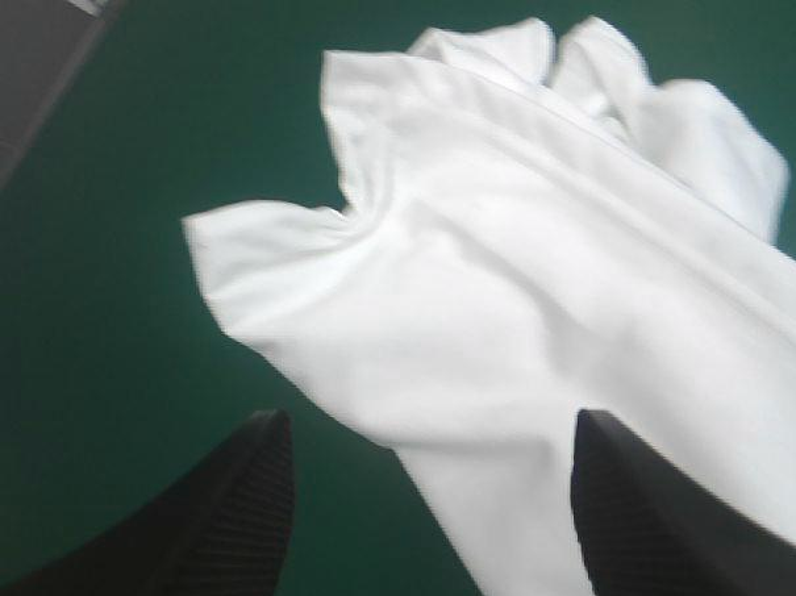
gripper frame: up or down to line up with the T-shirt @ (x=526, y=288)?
down

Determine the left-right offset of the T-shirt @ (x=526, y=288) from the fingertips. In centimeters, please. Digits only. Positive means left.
-4.3

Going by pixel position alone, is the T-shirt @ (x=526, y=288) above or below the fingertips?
above

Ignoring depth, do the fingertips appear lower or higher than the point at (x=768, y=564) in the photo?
higher

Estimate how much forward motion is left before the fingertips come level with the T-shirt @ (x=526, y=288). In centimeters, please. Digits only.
15.0

